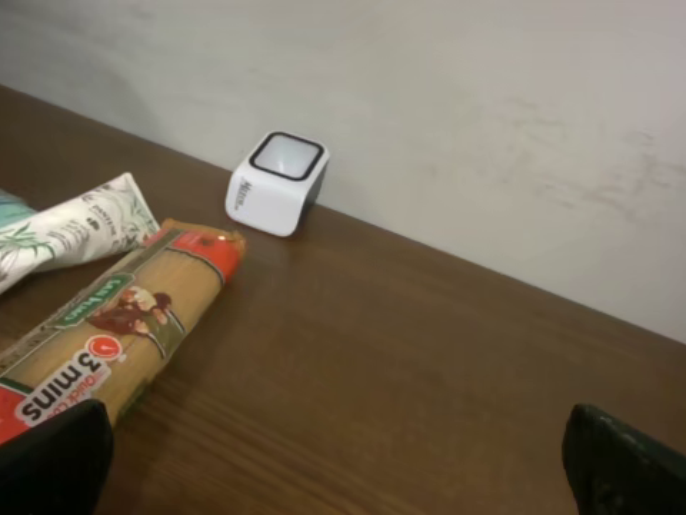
Comparing the spot at <380, 150> and the spot at <63, 458>, the more distant object is the spot at <380, 150>.
The spot at <350, 122> is at a depth of 23.9 in.
Measured in 3D, the distance from the spot at <630, 135> to the spot at <345, 378> is 16.5 in.
From the viewpoint of this photo, the spot at <345, 378> is 14.6 in away.
For the spot at <583, 239> versus the spot at <7, 199>, closer to the camera is the spot at <7, 199>.
The spot at <630, 135> is at a depth of 20.2 in.
The distance from the spot at <380, 150> to the spot at <350, 122> is 2.1 in.
